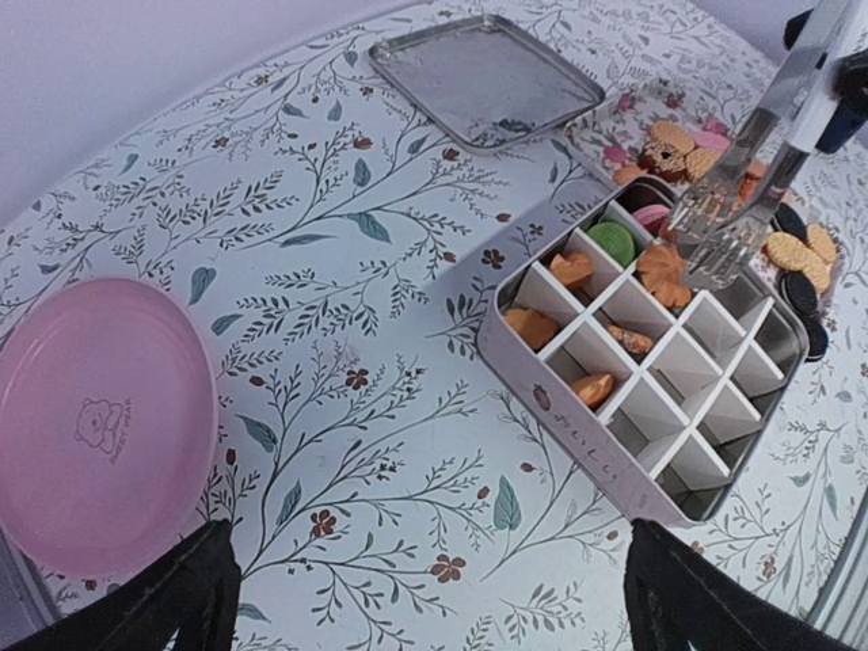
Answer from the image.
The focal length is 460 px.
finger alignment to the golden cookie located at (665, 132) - 230 mm to the right and 86 mm up
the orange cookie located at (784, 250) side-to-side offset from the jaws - 330 mm to the right
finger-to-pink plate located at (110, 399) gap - 266 mm
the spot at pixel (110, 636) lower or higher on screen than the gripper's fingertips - lower
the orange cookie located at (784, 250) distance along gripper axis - 275 mm
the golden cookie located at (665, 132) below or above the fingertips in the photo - above
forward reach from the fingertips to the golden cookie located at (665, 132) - 371 mm
